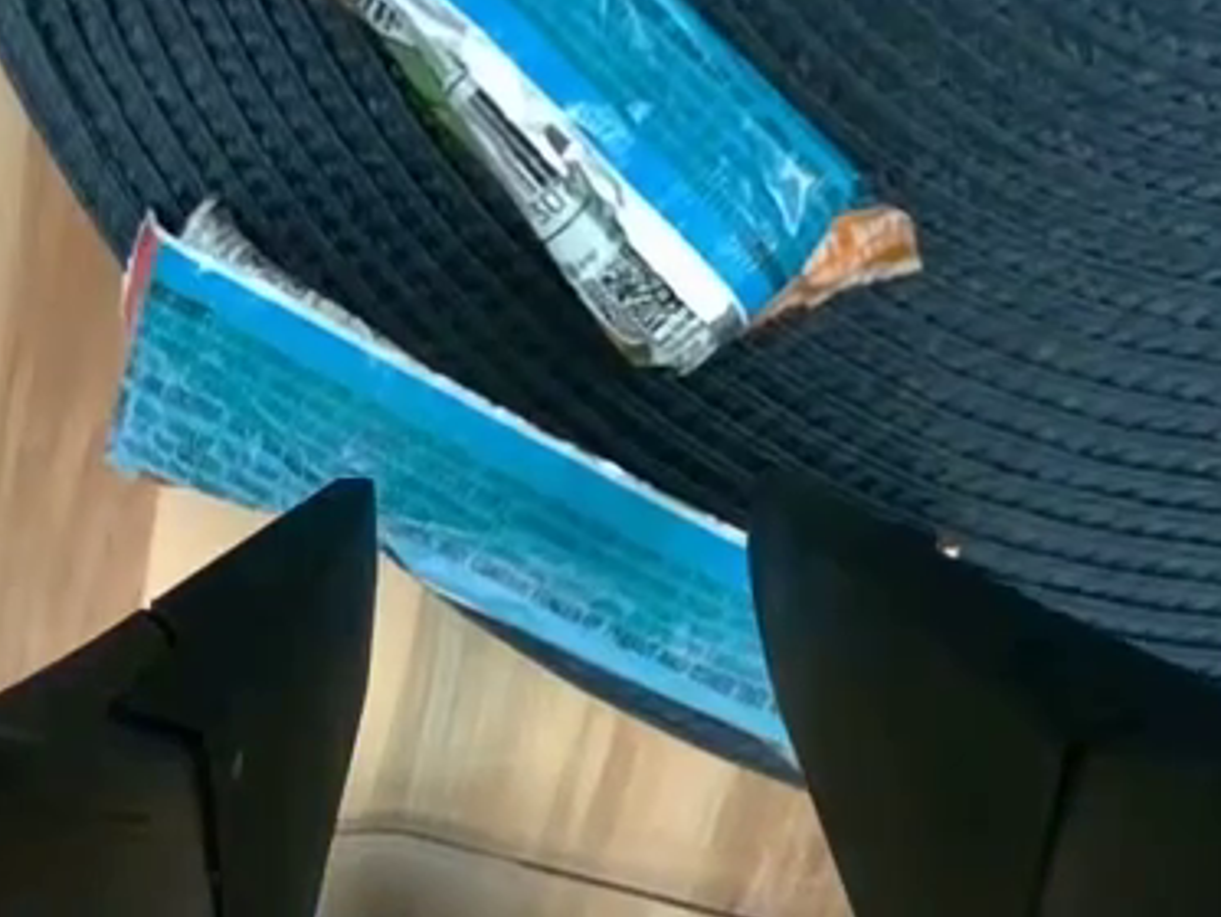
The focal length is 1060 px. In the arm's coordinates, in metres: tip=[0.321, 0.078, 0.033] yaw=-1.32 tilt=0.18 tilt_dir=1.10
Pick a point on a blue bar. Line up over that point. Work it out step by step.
Blue bar: at (400, 499)
Where the gripper would land: (588, 406)
Offset right in the image ≈ -0.024 m
Offset up in the image ≈ -0.008 m
Image right, in the arm's axes = (cos(yaw), sin(yaw)) = (cos(-1.32), sin(-1.32)) = (0.248, -0.969)
Image up, in the arm's axes = (-sin(yaw), cos(yaw)) = (0.969, 0.248)
Move = offset right × image right + offset up × image up = -0.024 × (0.248, -0.969) + (-0.008) × (0.969, 0.248) = (-0.014, 0.021) m
Goal = tip + move = (0.321, 0.078) + (-0.014, 0.021) = (0.307, 0.099) m
Distance to move = √((-0.014)² + 0.021²) = 0.025 m
Lined up to begin with (within 0.02 m)? 0.025 ≥ 0.02, so no
